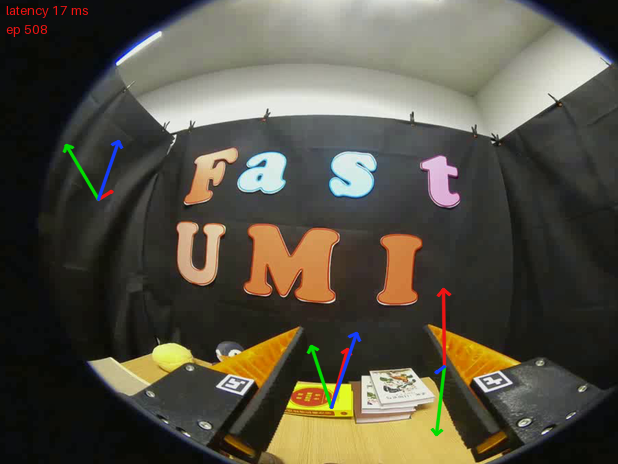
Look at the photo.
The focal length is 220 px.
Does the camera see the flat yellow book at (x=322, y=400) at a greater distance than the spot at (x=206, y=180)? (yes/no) no
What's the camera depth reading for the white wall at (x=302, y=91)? ~138.8 centimeters
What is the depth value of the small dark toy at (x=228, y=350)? ~60.2 centimeters
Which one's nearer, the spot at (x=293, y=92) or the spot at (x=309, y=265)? the spot at (x=309, y=265)
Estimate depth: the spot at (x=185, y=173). ~110.7 centimeters
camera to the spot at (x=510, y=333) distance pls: ~58.5 centimeters
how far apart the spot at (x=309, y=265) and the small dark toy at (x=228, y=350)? ~46.6 centimeters
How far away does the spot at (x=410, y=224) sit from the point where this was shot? ~80.7 centimeters
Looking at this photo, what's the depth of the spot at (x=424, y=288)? ~74.0 centimeters
